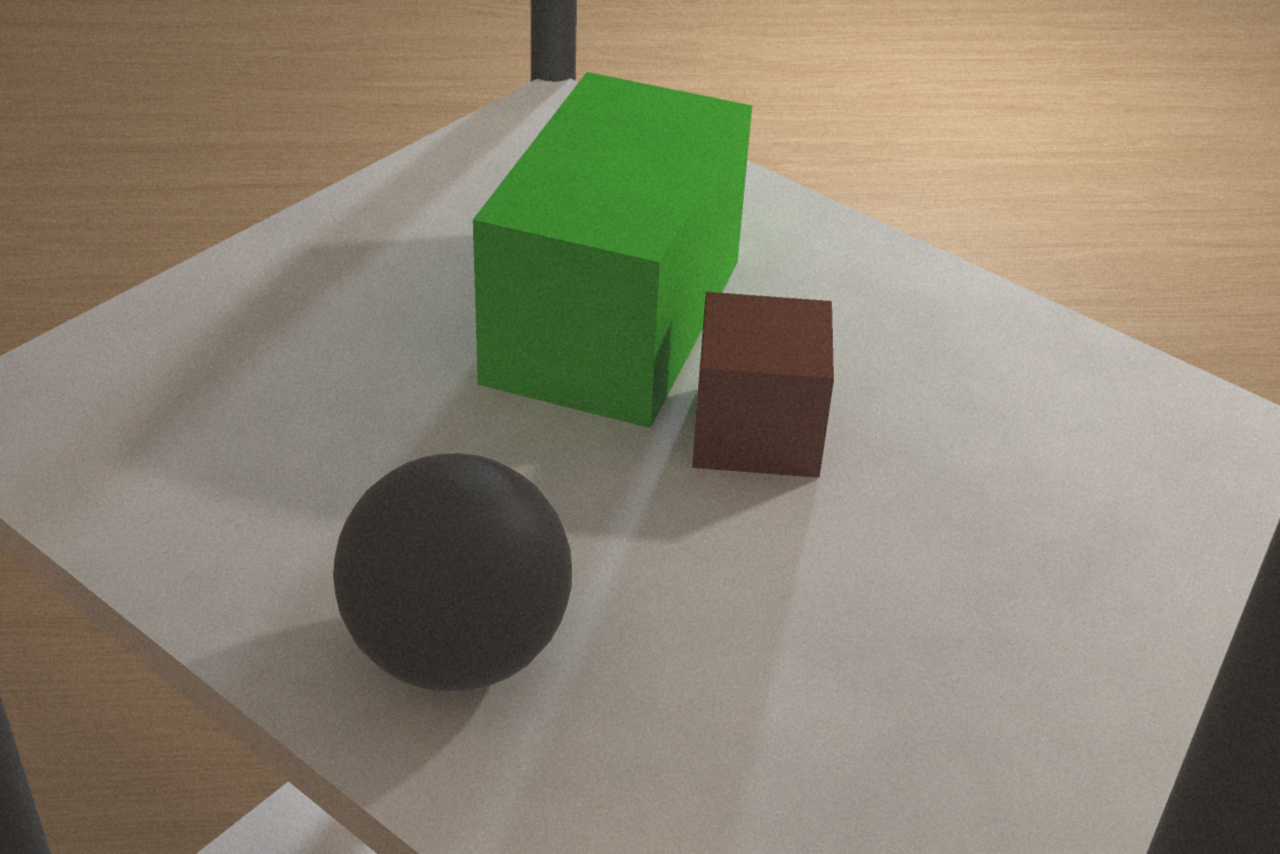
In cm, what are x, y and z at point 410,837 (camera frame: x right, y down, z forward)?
(-5.2, 9.2, 37.5)

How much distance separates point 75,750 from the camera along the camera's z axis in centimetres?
75.2

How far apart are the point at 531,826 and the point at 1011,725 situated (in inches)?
4.72

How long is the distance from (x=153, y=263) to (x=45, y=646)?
12.55 inches

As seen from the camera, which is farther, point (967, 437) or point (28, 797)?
point (28, 797)

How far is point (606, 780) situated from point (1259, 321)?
2.541 feet

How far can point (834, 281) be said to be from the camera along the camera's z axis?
0.546 meters

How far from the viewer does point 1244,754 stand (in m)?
0.185

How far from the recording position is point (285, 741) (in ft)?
1.292

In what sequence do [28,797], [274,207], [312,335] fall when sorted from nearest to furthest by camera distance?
[312,335]
[28,797]
[274,207]

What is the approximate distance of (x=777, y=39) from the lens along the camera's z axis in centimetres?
129.9

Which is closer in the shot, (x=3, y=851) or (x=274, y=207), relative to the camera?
(x=3, y=851)

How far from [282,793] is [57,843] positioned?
97 millimetres

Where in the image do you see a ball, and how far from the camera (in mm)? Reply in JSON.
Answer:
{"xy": [452, 572], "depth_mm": 371}

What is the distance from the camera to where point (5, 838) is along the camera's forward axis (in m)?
0.590

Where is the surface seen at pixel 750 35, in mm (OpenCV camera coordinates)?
(86, -306, 1302)

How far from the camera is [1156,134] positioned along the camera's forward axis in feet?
3.971

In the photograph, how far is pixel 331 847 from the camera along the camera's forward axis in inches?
27.61
